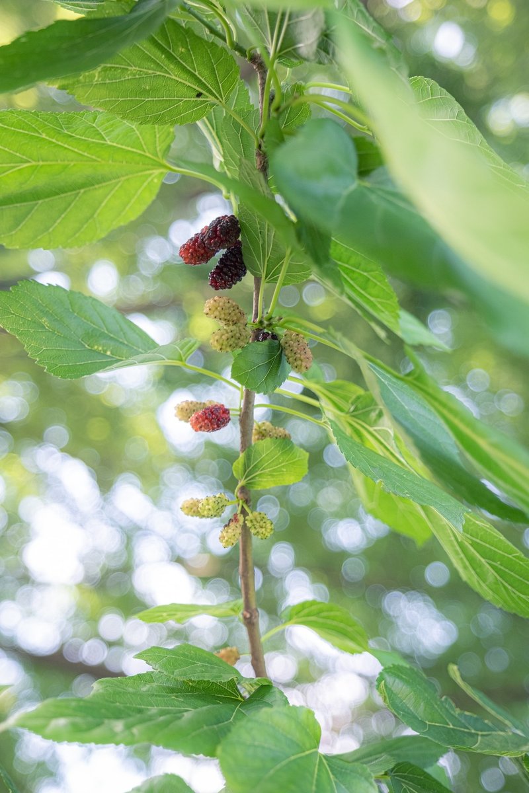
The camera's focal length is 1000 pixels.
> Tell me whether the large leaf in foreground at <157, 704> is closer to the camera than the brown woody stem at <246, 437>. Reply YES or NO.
YES.
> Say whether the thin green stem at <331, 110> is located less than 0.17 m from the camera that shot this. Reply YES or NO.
NO.
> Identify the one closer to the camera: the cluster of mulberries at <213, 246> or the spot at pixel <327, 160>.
The spot at pixel <327, 160>.
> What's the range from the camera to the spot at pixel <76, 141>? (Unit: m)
Roughly 0.416 m.
